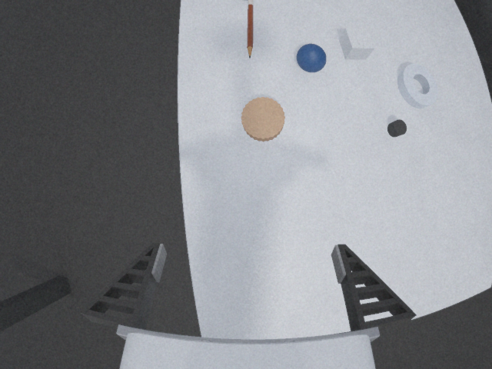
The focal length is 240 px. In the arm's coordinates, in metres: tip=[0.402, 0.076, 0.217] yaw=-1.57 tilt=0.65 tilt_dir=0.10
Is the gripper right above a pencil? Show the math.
Pencil: at (250, 26)
Where the gripper would land if lowered vertically: (258, 214)
Error right in the picture ≈ -0.012 m
Error up in the picture ≈ 0.265 m
Picture right, in the arm's axes = (cos(yaw), sin(yaw)) = (cos(-1.57), sin(-1.57)) = (0.001, -1.000)
Picture up, in the arm's axes = (-sin(yaw), cos(yaw)) = (1.000, 0.001)
Move = error right * picture right + error up * picture up = -0.012 * (0.001, -1.000) + 0.265 * (1.000, 0.001) = (0.265, 0.012) m
Target = tip + move = (0.402, 0.076) + (0.265, 0.012) = (0.667, 0.088) m
Length of the move = sqrt(0.265^2 + 0.012^2) = 0.265 m
Lined up (within 0.02 m)? 0.265 >= 0.02, so no
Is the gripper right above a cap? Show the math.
Cap: at (263, 118)
Where the gripper would land if lowered vertically: (258, 214)
Error right in the picture ≈ 0.005 m
Error up in the picture ≈ 0.118 m
Picture right, in the arm's axes = (cos(yaw), sin(yaw)) = (cos(-1.57), sin(-1.57)) = (0.001, -1.000)
Picture up, in the arm's axes = (-sin(yaw), cos(yaw)) = (1.000, 0.001)
Move = error right * picture right + error up * picture up = 0.005 * (0.001, -1.000) + 0.118 * (1.000, 0.001) = (0.118, -0.005) m
Target = tip + move = (0.402, 0.076) + (0.118, -0.005) = (0.520, 0.071) m
Length of the move = sqrt(0.118^2 + (-0.005)^2) = 0.118 m
Lined up (within 0.02 m)? 0.118 >= 0.02, so no
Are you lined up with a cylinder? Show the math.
Cylinder: at (397, 128)
Where the gripper would land if lowered vertically: (258, 214)
Error right in the picture ≈ 0.184 m
Error up in the picture ≈ 0.114 m
Picture right, in the arm's axes = (cos(yaw), sin(yaw)) = (cos(-1.57), sin(-1.57)) = (0.001, -1.000)
Picture up, in the arm's axes = (-sin(yaw), cos(yaw)) = (1.000, 0.001)
Move = error right * picture right + error up * picture up = 0.184 * (0.001, -1.000) + 0.114 * (1.000, 0.001) = (0.114, -0.184) m
Target = tip + move = (0.402, 0.076) + (0.114, -0.184) = (0.516, -0.108) m
Length of the move = sqrt(0.114^2 + (-0.184)^2) = 0.216 m
Lined up (within 0.02 m)? 0.216 >= 0.02, so no
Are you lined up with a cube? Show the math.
Cube: at (356, 43)
Where the gripper would land if lowered vertically: (258, 214)
Error right in the picture ≈ 0.130 m
Error up in the picture ≈ 0.227 m
Picture right, in the arm's axes = (cos(yaw), sin(yaw)) = (cos(-1.57), sin(-1.57)) = (0.001, -1.000)
Picture up, in the arm's axes = (-sin(yaw), cos(yaw)) = (1.000, 0.001)
Move = error right * picture right + error up * picture up = 0.130 * (0.001, -1.000) + 0.227 * (1.000, 0.001) = (0.227, -0.130) m
Target = tip + move = (0.402, 0.076) + (0.227, -0.130) = (0.629, -0.054) m
Length of the move = sqrt(0.227^2 + (-0.130)^2) = 0.262 m
Lined up (within 0.02 m)? 0.262 >= 0.02, so no
